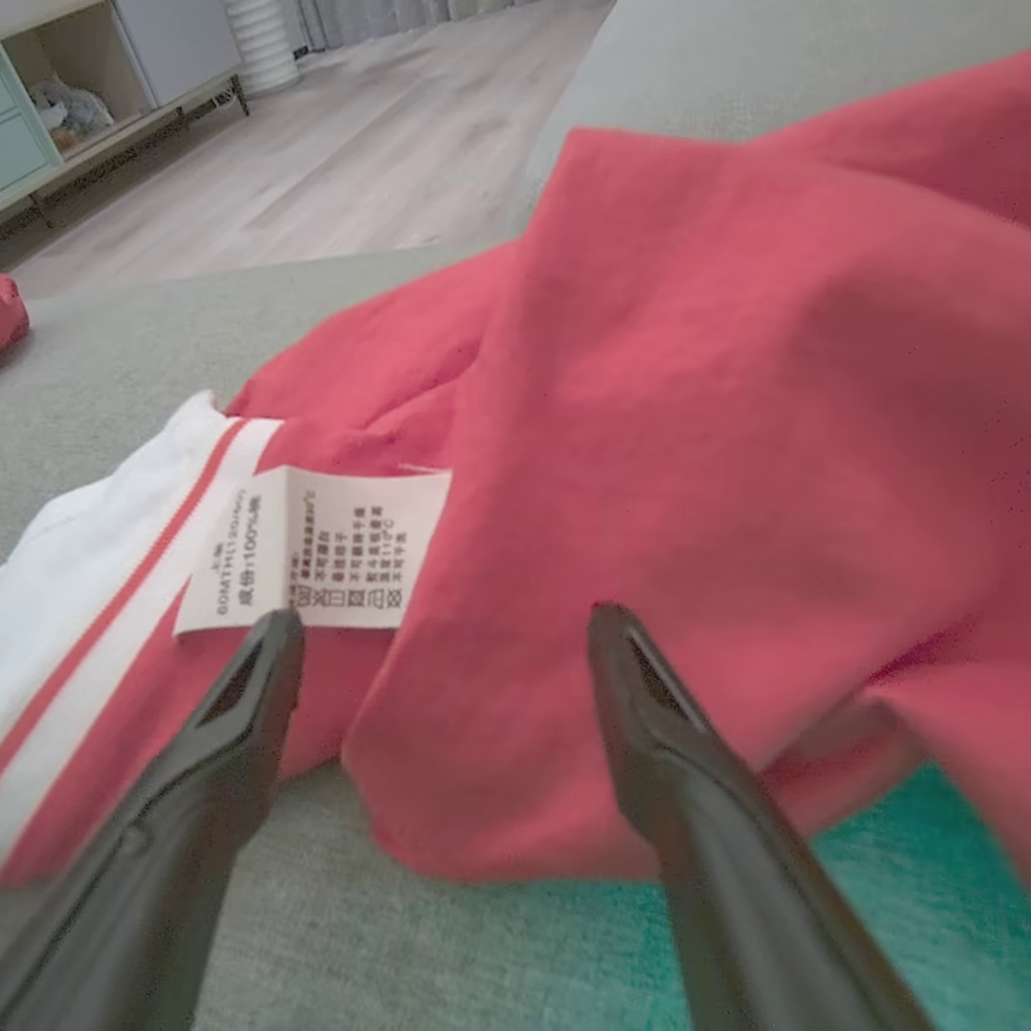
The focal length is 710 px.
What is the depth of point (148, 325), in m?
0.336
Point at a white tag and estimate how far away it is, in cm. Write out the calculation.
Position in the image: (315, 549)
Edge pixels: (310, 472), (314, 625)
Size in the image = √((314 − 310)² + (625 − 472)²) = 153 px
Actual size ≈ 2.6 cm
Distance from the camera = focal length × actual size / size in the image = 710 × 2.6 / 153 = 12.1 cm
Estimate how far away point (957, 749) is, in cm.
8.6
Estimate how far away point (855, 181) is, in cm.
10.5
